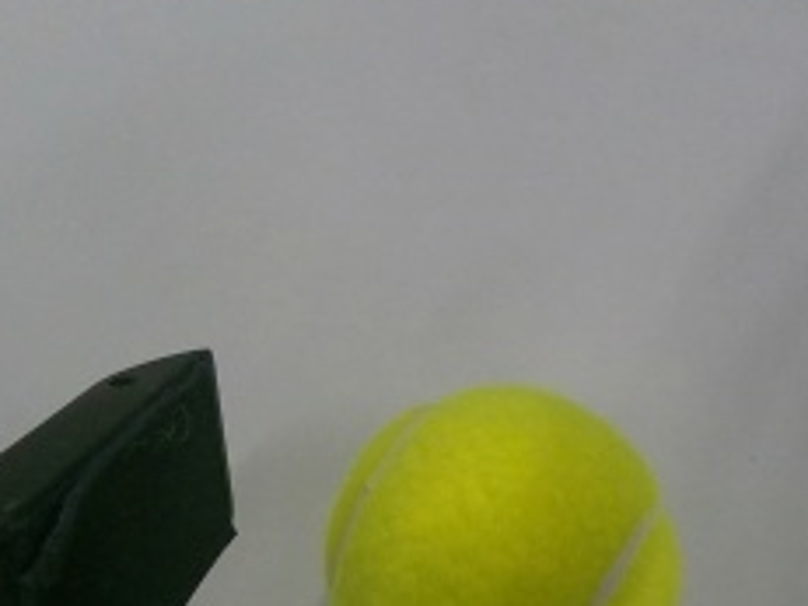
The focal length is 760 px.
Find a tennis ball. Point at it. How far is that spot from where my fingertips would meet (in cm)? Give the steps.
Where the fingertips would meet: at (578, 381), depth ≈ 11.2 cm
Tennis ball: at (505, 565), depth ≈ 11.4 cm
Ahead = object depth - fingertip depth = 11.4 - 11.2 = 0.2 cm
Right of the fingertips ≈ -1.1 cm
Down from the fingertips ≈ 2.8 cm
Straight-line distance = sqrt(ahead^2 + right^2 + down^2) = sqrt(0.2^2 + (-1.1)^2 + 2.8^2) = 3.0 cm
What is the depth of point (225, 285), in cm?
19.6
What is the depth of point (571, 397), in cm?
20.3
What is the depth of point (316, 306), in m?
0.199
